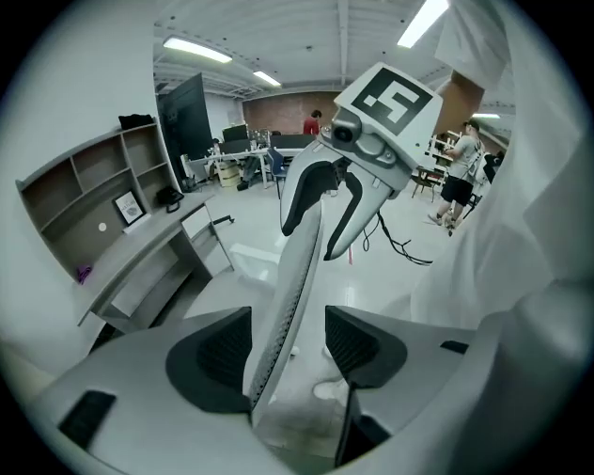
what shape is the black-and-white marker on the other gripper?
the marker is square.
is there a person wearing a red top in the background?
yes, someone in a red top is at the back of the room.
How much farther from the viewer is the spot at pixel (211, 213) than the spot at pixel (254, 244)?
0.59 metres.
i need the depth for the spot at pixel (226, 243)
1.55 metres.
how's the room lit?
bright overhead strip lights
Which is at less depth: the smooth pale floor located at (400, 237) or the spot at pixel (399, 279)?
The spot at pixel (399, 279).
